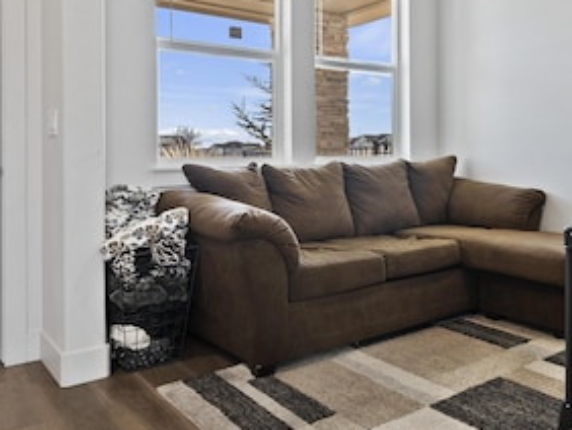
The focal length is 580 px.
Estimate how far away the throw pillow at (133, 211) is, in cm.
284.8
